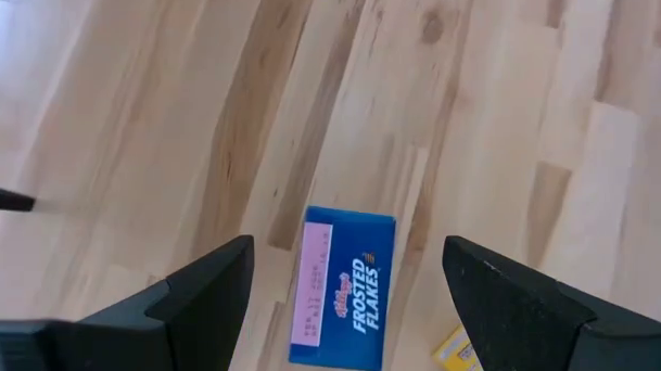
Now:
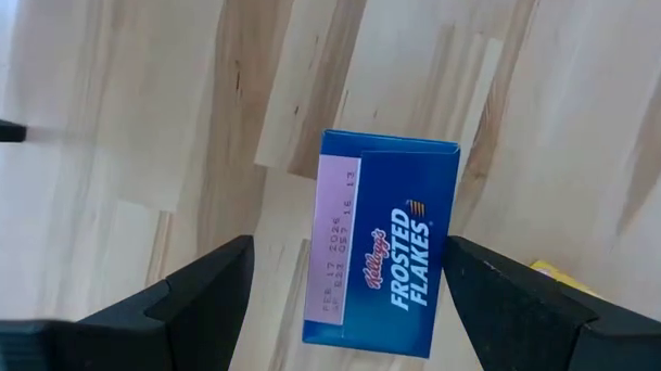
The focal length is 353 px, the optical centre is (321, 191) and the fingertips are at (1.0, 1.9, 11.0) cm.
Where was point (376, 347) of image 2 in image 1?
[341, 364]
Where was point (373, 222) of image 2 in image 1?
[340, 268]
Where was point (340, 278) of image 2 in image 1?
[317, 309]
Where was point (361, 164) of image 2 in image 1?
[333, 228]
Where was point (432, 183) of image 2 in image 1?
[378, 242]
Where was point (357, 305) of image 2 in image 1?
[329, 330]
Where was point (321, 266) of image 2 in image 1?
[304, 300]
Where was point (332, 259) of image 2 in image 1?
[312, 295]
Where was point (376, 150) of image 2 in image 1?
[342, 220]
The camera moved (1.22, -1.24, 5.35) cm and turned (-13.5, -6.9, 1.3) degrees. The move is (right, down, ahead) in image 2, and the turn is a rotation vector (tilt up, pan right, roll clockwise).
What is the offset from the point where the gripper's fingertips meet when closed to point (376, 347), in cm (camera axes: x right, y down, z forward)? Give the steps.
Same point in image 1: (341, 364)
Lens distortion: small
With the camera's turn undone = (341, 364) rotated by (13.5, 6.9, -1.3) degrees = (384, 271)
Shift in y = 271 − 347 = -76 px
Pixels from centre = 271 − 191 = 80 px
Depth = (focal length × move down − pixels from centre × move ahead) ÷ shift = (353 × (-1.24) − 80 × 5.35) ÷ (-76) = (-437.72 − 428) ÷ (-76) = -865.72 ÷ (-76) = 11.4 cm
Right of the camera = (x − centre x) × depth ÷ focal length = (376 − 321) × 11.4 ÷ 353 = 1.8 cm
Down from the camera = (y − centre y) × depth ÷ focal length = (347 − 191) × 11.4 ÷ 353 = 5.0 cm
Offset = (right, down, depth) − fingertips = (1.8, 5.0, 11.4) − (1.0, 1.9, 11.0) = (0.8, 3.1, 0.4) cm
Would closing now pinch that exact spot? no
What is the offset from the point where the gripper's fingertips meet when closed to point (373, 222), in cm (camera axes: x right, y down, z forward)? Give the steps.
Same point in image 1: (340, 268)
Lens distortion: small
With the camera's turn undone = (340, 268) rotated by (13.5, 6.9, -1.3) degrees = (383, 183)
Shift in y = 183 − 222 = -39 px
Pixels from centre = 183 − 191 = -8 px
Depth = (focal length × move down − pixels from centre × move ahead) ÷ shift = (353 × (-1.24) − (-8) × 5.35) ÷ (-39) = (-437.72 − (-42.8)) ÷ (-39) = -394.92 ÷ (-39) = 10.1 cm
Right of the camera = (x − centre x) × depth ÷ focal length = (373 − 321) × 10.1 ÷ 353 = 1.5 cm
Down from the camera = (y − centre y) × depth ÷ focal length = (222 − 191) × 10.1 ÷ 353 = 0.9 cm
Offset = (right, down, depth) − fingertips = (1.5, 0.9, 10.1) − (1.0, 1.9, 11.0) = (0.5, -1.0, -0.9) cm
Would closing now pinch that exact spot? maybe
